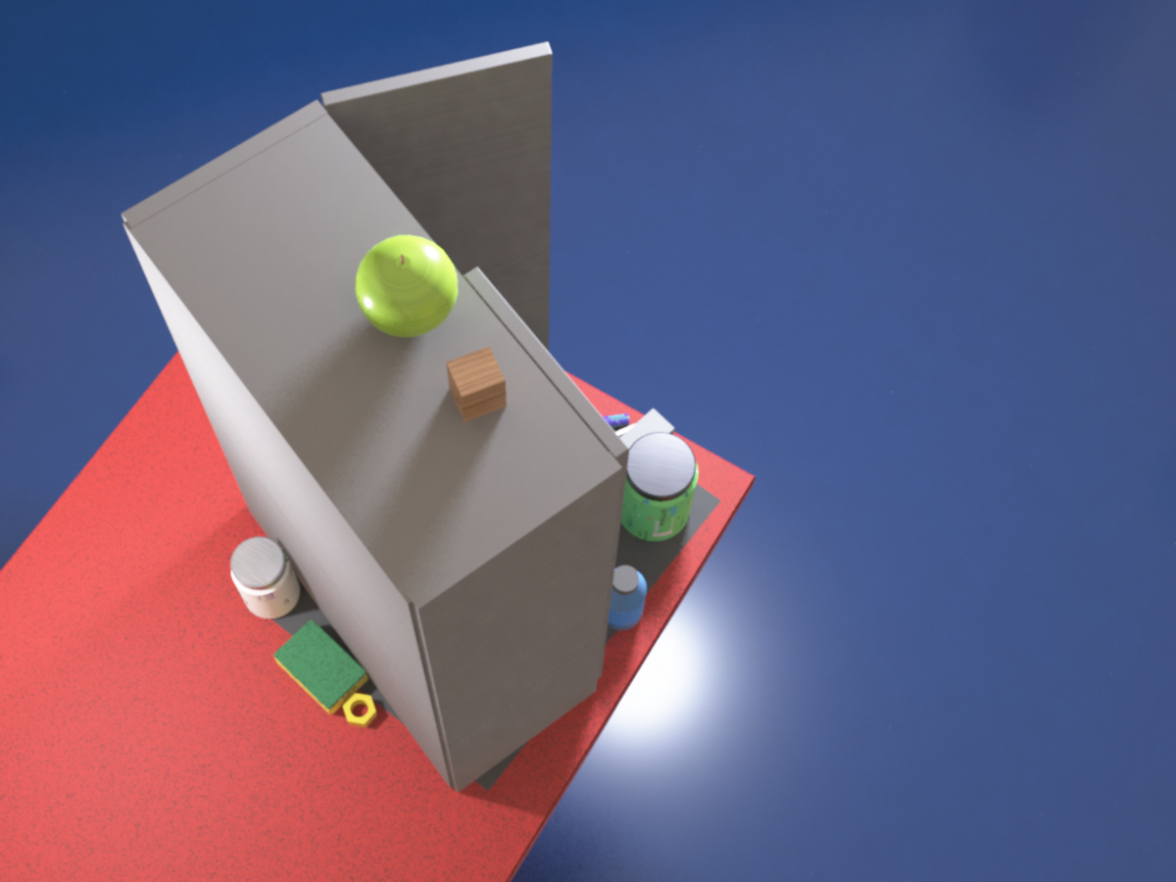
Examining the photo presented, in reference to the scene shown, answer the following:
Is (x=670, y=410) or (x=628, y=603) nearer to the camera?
(x=628, y=603)

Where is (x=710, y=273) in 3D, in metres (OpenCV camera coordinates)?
(0.223, -0.306, 2.979)

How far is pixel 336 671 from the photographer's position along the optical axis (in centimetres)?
180.9

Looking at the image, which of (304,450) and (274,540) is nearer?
(304,450)

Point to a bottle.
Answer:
[626,598]

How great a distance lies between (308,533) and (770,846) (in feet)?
4.28

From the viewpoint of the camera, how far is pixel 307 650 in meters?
1.82

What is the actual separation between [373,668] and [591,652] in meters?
0.24

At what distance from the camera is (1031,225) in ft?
9.97

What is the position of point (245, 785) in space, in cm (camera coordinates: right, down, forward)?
(-37.5, 37.8, 178.4)

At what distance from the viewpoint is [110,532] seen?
6.233ft

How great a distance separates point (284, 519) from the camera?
5.316 ft

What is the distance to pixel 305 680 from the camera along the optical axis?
1.80 meters

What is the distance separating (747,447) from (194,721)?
1288 mm

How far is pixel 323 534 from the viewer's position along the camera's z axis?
1406 mm

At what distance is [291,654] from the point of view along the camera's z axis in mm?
1816

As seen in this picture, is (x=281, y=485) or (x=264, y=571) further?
(x=264, y=571)

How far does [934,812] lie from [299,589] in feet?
3.98
